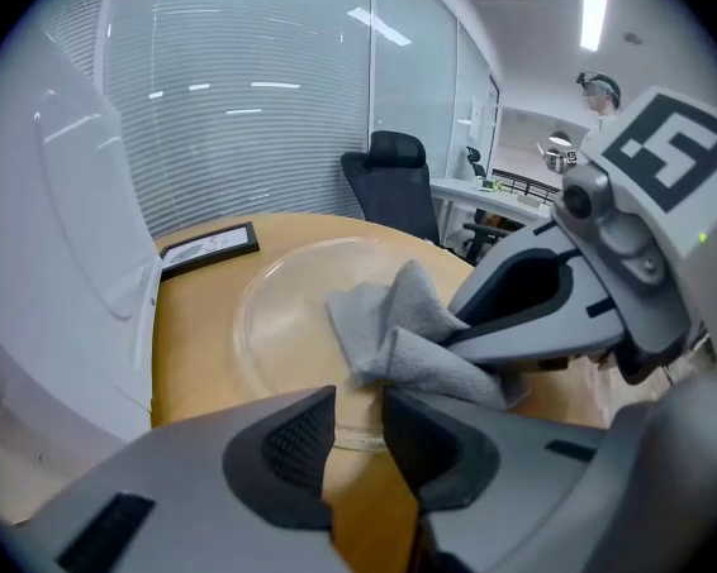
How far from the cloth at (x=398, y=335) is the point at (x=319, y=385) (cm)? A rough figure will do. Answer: ~7 cm
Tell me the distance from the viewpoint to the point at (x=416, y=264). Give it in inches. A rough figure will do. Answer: Looks like 5 in.
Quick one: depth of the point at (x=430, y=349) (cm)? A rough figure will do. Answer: I'd estimate 9 cm.
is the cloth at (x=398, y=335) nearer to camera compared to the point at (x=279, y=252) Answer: yes
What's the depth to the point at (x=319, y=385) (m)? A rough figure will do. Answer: Roughly 0.12 m from the viewpoint.
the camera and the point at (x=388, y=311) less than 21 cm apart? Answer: yes
